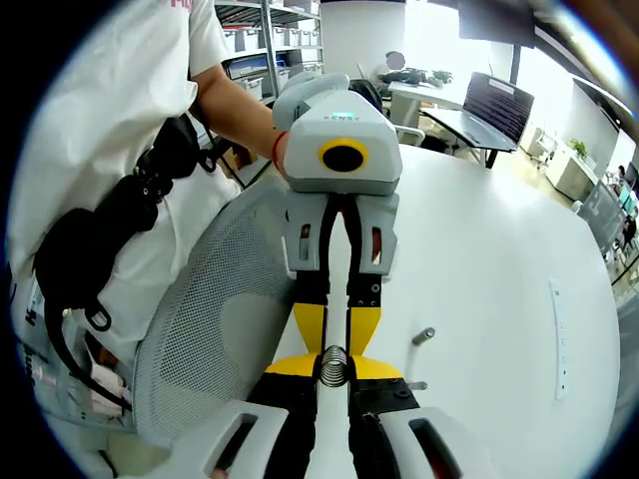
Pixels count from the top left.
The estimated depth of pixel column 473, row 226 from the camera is 405 mm.
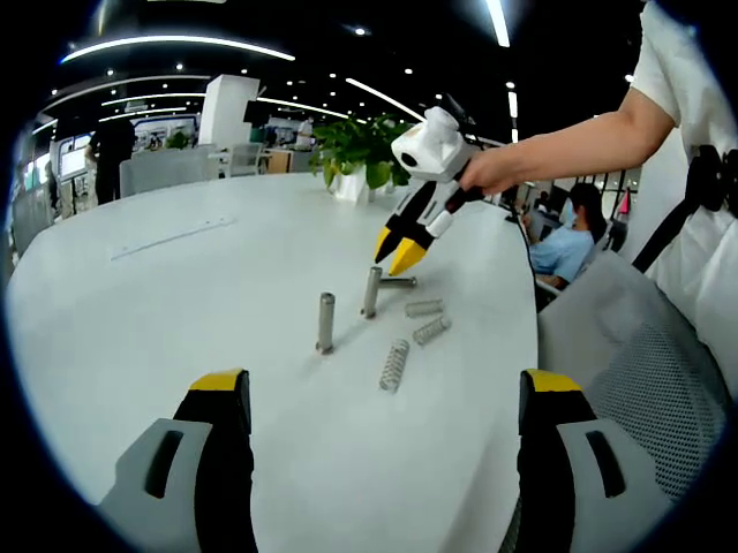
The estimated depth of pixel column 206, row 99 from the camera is 3468 mm.
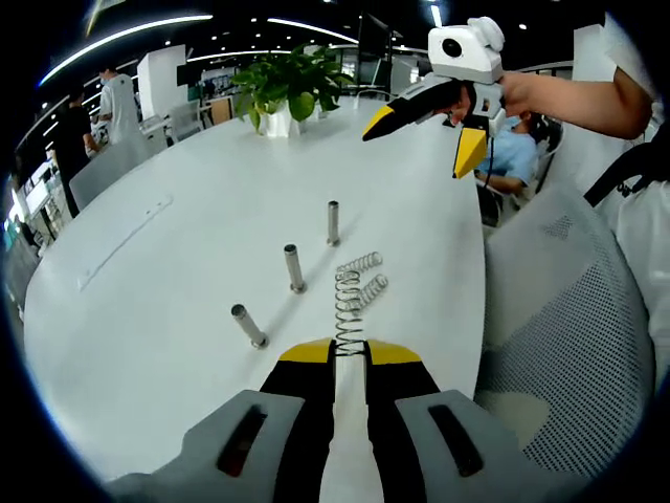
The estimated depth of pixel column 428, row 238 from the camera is 293 mm.
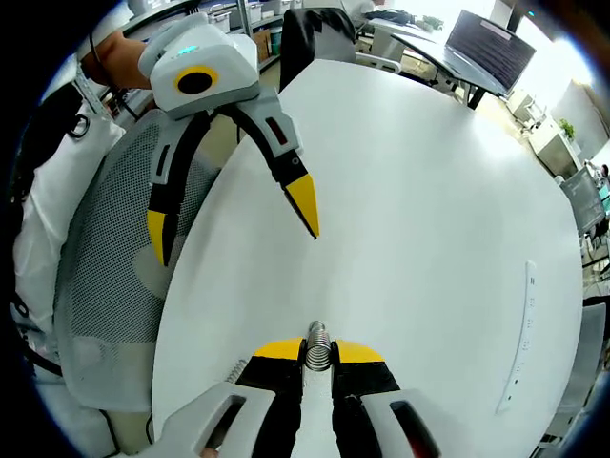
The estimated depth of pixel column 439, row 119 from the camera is 316 mm.
